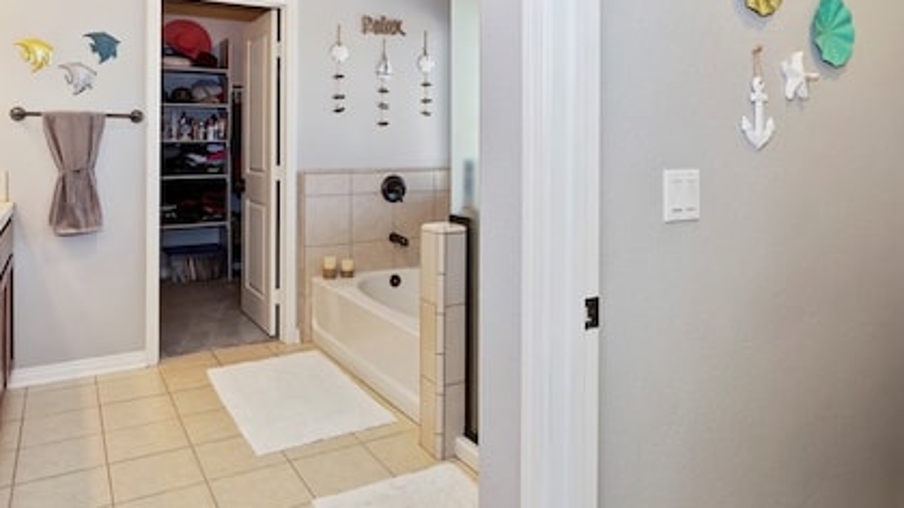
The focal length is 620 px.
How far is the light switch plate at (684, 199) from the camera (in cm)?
132.4
